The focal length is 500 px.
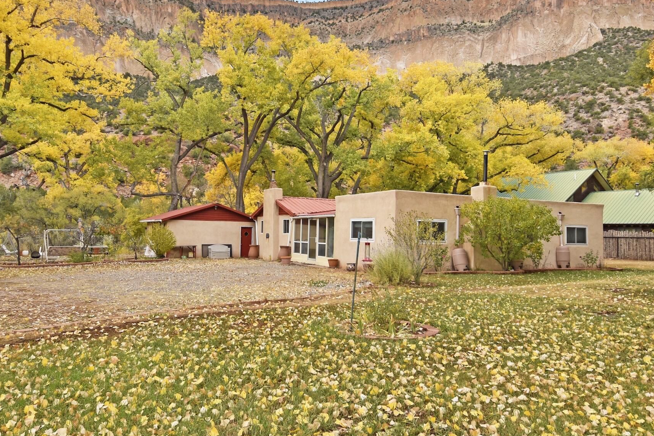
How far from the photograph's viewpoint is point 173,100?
33.3 metres

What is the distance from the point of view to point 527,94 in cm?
5525

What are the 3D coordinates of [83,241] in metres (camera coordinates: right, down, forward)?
(-14.79, 1.39, 29.04)

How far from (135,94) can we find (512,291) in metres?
48.3

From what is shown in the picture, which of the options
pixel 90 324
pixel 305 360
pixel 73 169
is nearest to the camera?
pixel 305 360

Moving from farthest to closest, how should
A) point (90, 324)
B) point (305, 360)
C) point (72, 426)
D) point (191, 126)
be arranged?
point (191, 126), point (90, 324), point (305, 360), point (72, 426)

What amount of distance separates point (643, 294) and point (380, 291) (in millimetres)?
7090

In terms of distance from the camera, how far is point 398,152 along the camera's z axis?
1237 inches

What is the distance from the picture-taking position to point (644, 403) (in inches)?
223

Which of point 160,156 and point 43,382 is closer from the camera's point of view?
point 43,382

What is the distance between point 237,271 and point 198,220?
33.5ft

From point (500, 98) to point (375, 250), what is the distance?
136 ft

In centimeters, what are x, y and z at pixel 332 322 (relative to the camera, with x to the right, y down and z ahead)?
(6, 193, 940)

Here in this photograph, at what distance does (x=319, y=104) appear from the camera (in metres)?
34.4

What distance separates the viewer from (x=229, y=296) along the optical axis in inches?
513

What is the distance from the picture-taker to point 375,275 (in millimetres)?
15845

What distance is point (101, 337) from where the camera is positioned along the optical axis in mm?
8031

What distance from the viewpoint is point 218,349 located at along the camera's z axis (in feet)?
24.2

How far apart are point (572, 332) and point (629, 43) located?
6727 cm

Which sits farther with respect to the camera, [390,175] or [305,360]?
[390,175]

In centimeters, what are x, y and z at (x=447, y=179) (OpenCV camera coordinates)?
(788, -266, 3356)

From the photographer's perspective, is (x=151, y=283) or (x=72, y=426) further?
(x=151, y=283)

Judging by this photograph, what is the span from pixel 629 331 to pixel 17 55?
26.3 m
